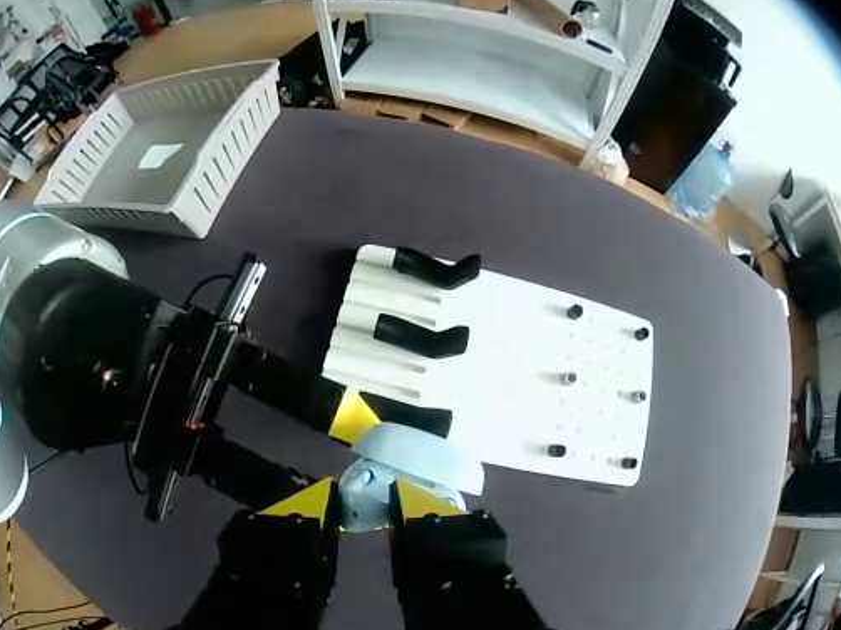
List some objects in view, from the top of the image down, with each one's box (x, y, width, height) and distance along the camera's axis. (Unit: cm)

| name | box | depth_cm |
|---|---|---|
| white metal shelf | [343, 37, 252, 110] | 116.8 |
| white plastic basket | [35, 60, 245, 178] | 37.8 |
| white pegboard | [323, 245, 332, 241] | 26.8 |
| black curved handle | [392, 246, 89, 44] | 27.3 |
| black curved handle | [374, 313, 95, 46] | 24.9 |
| black curved handle | [360, 392, 92, 45] | 23.3 |

